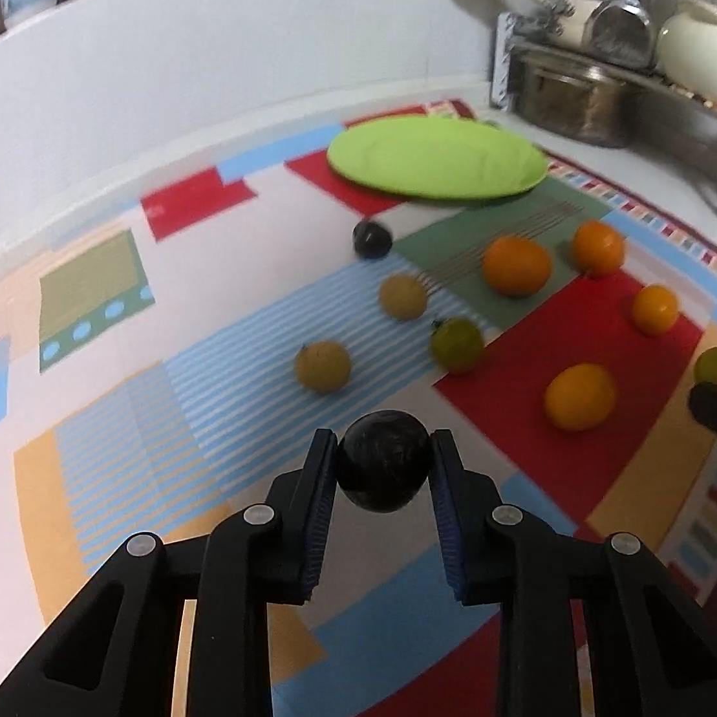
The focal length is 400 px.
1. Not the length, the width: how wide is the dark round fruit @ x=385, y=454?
2.6 cm
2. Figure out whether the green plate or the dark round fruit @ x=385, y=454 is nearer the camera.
The dark round fruit
